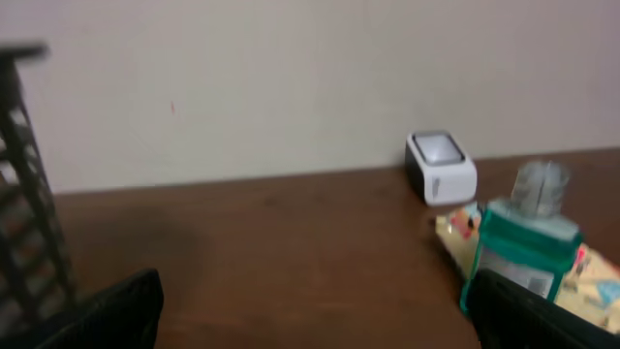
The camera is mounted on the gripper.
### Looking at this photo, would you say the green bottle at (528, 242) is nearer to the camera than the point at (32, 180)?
no

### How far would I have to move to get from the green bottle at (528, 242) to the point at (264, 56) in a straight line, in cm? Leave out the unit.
47.4

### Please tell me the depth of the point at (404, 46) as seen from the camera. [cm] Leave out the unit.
56.0

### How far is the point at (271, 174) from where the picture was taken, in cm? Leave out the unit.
64.5

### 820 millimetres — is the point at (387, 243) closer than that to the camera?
yes

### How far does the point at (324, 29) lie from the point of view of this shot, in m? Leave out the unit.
0.539

